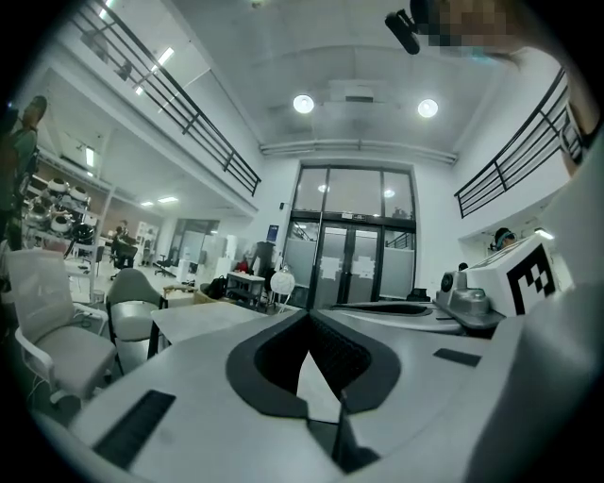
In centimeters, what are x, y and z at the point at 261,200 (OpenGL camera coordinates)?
(-126.6, 118.0, -398.5)

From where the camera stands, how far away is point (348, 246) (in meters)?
3.46

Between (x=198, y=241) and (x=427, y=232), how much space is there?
6374 mm

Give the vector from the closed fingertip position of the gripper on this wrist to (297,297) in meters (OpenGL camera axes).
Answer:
(-0.200, -1.402, -3.385)

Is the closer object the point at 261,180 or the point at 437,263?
the point at 437,263

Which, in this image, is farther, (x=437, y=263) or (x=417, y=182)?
(x=417, y=182)

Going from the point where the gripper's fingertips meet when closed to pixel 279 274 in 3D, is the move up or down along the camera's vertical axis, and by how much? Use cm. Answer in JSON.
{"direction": "down", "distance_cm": 11.6}

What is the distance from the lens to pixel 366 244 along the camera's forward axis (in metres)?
3.36

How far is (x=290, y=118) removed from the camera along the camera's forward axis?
10.417ft

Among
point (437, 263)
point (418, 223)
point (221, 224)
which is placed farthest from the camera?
point (221, 224)

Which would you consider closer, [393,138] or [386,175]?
[393,138]

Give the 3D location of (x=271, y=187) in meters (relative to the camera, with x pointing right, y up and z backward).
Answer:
(-1.005, 1.589, -4.017)

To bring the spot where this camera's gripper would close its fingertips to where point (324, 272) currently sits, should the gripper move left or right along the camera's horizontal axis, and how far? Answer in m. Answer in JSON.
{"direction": "right", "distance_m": 0.461}

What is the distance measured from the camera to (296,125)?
3397 millimetres

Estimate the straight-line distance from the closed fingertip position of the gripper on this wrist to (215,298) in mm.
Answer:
2806

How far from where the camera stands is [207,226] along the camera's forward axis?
4.20 m

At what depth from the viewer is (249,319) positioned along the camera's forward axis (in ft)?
2.65

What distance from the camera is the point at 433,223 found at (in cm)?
272.7

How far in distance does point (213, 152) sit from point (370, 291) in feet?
15.40

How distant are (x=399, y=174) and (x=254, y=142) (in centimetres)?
441.0

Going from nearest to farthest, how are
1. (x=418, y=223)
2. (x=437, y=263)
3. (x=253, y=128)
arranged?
(x=437, y=263), (x=418, y=223), (x=253, y=128)

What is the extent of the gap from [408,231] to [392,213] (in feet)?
2.03

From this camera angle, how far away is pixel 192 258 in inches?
151.33

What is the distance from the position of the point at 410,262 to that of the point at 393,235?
0.80 meters

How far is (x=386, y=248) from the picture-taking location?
3.22 metres

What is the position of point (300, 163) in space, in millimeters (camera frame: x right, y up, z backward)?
(-148, 2430, -4165)

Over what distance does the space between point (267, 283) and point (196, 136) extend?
3388 millimetres
